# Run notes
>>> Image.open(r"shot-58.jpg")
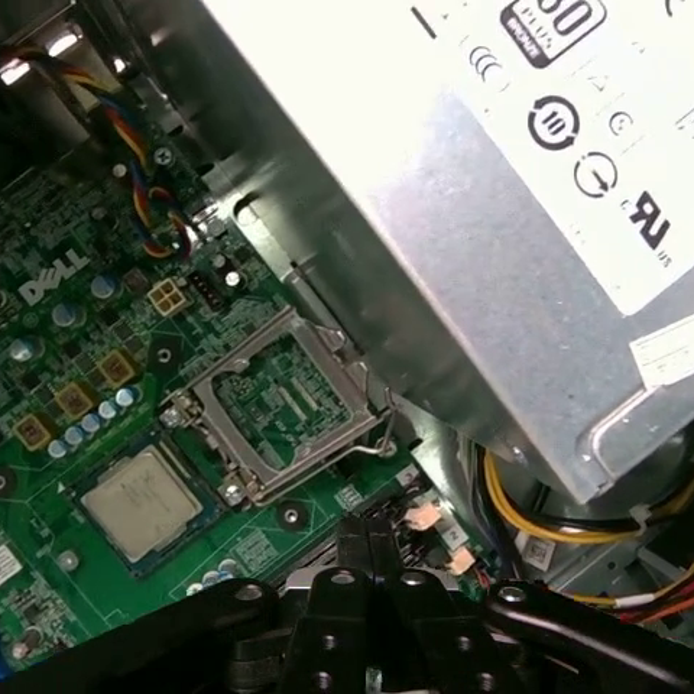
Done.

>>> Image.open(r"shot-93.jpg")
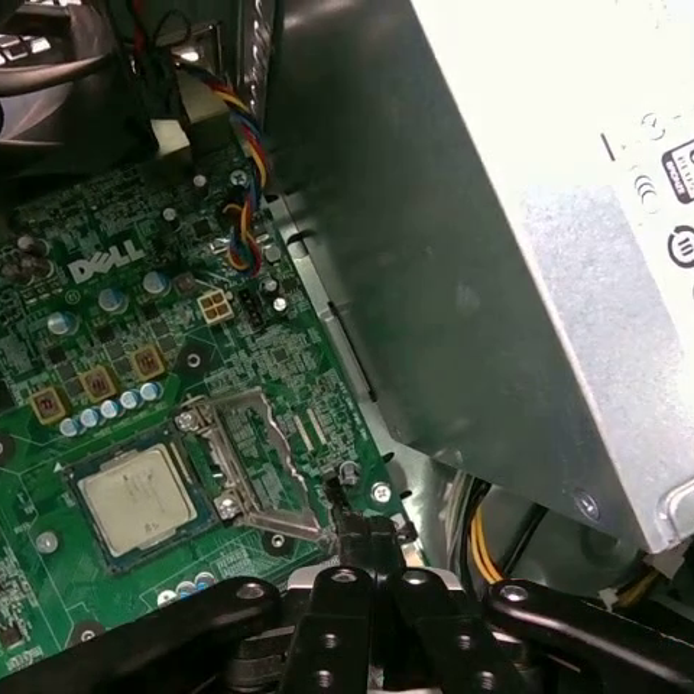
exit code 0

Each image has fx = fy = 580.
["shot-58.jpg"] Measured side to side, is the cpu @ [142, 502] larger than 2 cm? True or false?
true
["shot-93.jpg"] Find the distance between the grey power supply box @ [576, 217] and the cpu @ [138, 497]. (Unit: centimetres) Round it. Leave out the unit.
17
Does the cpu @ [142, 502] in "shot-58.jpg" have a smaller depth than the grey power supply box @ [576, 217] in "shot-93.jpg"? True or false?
false
